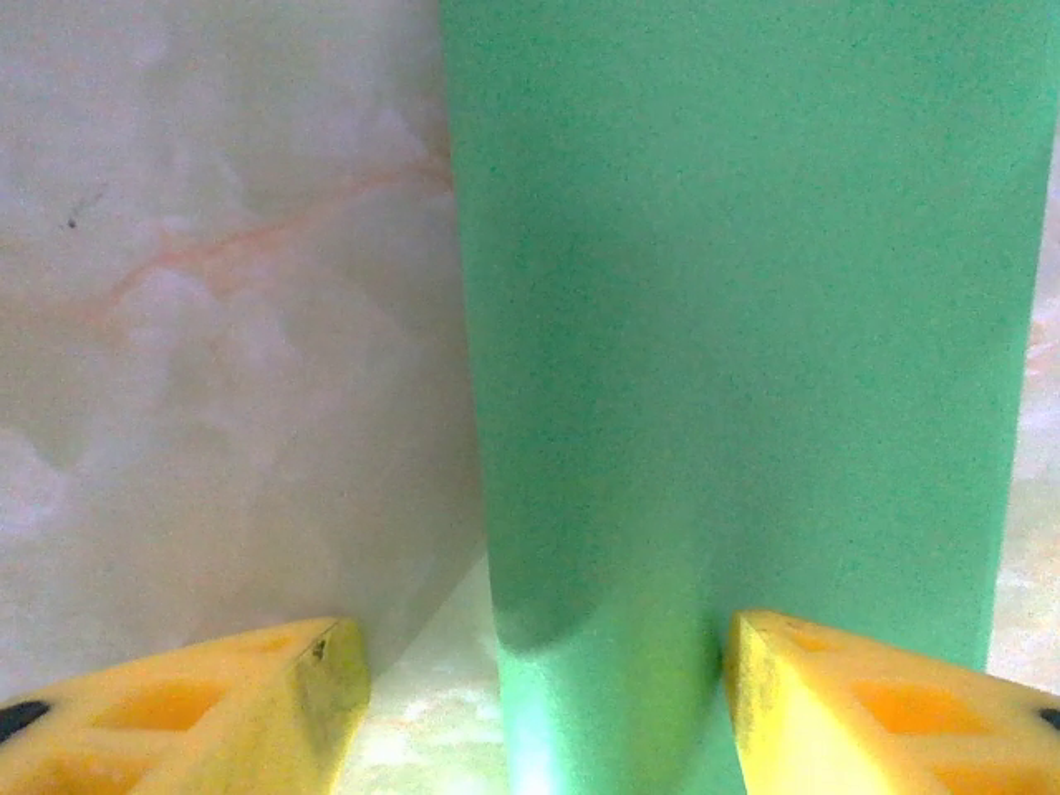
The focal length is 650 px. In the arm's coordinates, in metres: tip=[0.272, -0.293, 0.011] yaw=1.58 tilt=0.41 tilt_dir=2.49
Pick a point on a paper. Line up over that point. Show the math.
Paper: pixel (731, 332)
Going straight down, the gripper lands at: (537, 600)
Error right in the picture ~ 0.025 m
Error up in the picture ~ 0.040 m
Picture right, in the arm's axes = (cos(yaw), sin(yaw)) = (cos(1.58), sin(1.58)) = (-0.009, 1.000)
Picture up, in the arm's axes = (-sin(yaw), cos(yaw)) = (-1.000, -0.009)
Move = error right * picture right + error up * picture up = 0.025 * (-0.009, 1.000) + 0.040 * (-1.000, -0.009) = (-0.040, 0.025) m
Target = tip + move = (0.272, -0.293) + (-0.040, 0.025) = (0.232, -0.268) m
Length of the move = sqrt((-0.040)**2 + 0.025**2) = 0.047 m
Lined up before moving (within 0.02 m)? 0.047 >= 0.02, so no
